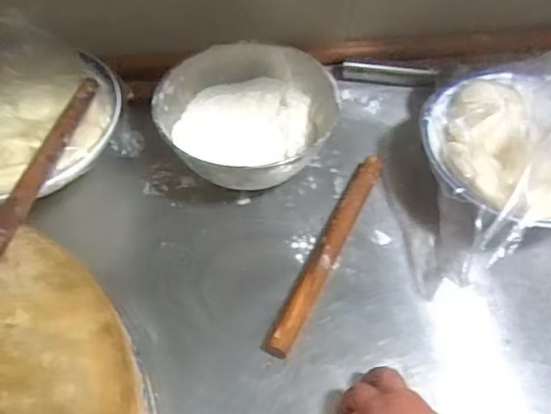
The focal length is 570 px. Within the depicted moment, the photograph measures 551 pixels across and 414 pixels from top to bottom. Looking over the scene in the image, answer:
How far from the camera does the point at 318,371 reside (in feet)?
1.832

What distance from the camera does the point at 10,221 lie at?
50.5cm

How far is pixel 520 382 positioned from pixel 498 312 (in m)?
0.073

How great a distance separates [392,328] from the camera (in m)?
0.582

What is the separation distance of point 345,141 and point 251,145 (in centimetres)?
12.1

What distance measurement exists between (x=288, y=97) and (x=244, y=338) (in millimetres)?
303

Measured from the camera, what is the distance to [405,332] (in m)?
0.579

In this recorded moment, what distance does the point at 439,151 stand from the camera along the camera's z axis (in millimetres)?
619

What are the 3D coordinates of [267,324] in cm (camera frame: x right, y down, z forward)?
(-0.9, 12.1, 58.7)

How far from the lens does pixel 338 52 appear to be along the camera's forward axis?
850 mm

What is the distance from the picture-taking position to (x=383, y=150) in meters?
0.745

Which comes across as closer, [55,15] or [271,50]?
[271,50]

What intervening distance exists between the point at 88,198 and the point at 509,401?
511mm

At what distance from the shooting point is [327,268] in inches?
23.50

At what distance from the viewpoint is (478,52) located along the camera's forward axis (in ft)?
2.766

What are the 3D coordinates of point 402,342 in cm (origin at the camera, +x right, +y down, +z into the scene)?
(12.8, 13.6, 57.4)

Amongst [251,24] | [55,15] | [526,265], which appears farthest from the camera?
[55,15]

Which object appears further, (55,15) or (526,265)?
(55,15)

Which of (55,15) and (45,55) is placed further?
(55,15)

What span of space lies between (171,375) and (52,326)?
0.457ft

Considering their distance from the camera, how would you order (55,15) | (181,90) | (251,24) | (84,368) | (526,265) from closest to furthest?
(84,368) < (526,265) < (181,90) < (251,24) < (55,15)

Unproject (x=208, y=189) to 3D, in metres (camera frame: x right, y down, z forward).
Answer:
(-0.080, -0.021, 0.684)

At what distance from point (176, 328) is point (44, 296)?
150mm
